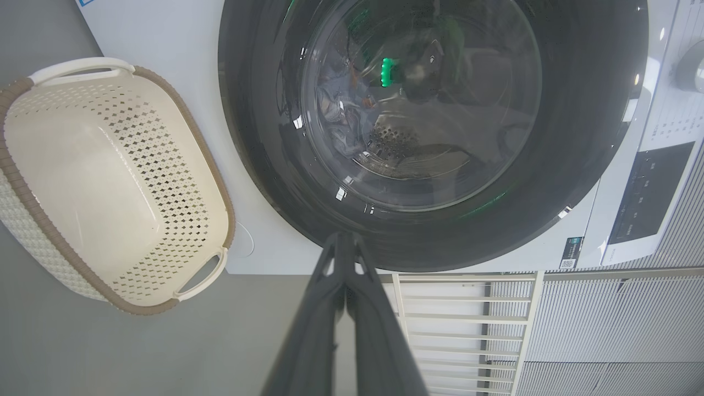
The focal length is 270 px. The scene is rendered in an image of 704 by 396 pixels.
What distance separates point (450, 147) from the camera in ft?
1.234

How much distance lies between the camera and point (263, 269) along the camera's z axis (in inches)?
21.69

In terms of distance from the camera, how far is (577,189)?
12.19 inches

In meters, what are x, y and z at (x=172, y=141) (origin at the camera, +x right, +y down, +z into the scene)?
(-0.279, -0.079, 0.412)

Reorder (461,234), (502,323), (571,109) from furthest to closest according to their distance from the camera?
(502,323), (461,234), (571,109)

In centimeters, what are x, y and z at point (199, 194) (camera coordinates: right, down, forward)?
(-26.0, 0.4, 45.4)

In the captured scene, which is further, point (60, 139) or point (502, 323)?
point (502, 323)

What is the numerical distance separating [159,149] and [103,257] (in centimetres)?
17.8

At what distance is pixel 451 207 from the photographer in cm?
38.0

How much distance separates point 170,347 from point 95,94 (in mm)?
412

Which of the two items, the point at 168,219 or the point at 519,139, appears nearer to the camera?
the point at 519,139

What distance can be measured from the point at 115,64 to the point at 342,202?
0.322 m

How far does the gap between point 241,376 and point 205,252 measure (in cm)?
37.3

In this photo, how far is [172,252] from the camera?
441mm

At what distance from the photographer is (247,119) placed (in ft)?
1.146

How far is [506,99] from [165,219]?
0.560 meters

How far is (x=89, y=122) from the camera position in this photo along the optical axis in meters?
0.370

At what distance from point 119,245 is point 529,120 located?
600 millimetres

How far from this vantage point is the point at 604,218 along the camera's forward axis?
1.217 ft

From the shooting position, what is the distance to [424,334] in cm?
155.5

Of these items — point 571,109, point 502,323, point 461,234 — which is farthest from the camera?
point 502,323

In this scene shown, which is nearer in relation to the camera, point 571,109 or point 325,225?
point 571,109

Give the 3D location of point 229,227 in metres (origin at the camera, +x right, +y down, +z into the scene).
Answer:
(-0.208, 0.061, 0.455)
